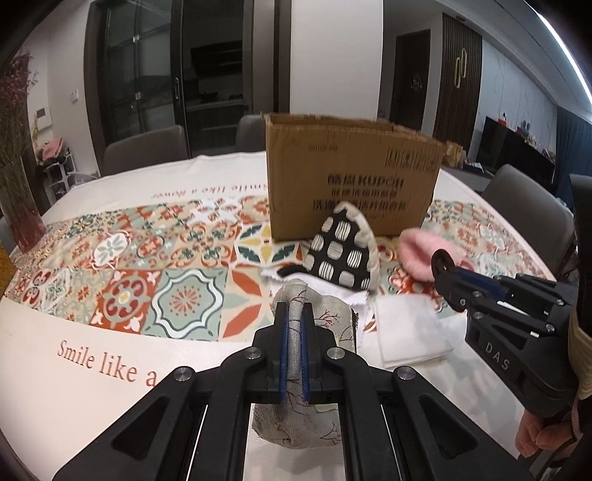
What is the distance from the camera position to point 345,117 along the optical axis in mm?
1281

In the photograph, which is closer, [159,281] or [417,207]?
[159,281]

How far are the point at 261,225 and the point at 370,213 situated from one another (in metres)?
0.16

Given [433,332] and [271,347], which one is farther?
[433,332]

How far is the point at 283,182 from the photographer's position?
25.0cm

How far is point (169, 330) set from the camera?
199 mm

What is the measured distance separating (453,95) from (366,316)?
2.91 m

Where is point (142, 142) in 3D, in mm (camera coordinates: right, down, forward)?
(-536, -389, 610)

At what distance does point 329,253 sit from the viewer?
0.25 m

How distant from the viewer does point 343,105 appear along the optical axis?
122.6 cm

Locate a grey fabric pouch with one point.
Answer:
(327,323)

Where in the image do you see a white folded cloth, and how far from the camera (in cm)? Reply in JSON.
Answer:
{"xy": [411, 329], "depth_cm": 20.4}

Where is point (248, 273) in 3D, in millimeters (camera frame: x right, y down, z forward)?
(-53, 26, 266)

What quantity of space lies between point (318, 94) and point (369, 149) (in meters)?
1.29

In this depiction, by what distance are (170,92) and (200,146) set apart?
199.3 centimetres

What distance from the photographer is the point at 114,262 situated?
271 mm

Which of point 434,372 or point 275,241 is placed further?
point 275,241

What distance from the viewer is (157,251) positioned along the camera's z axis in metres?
0.29

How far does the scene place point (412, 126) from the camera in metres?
2.42
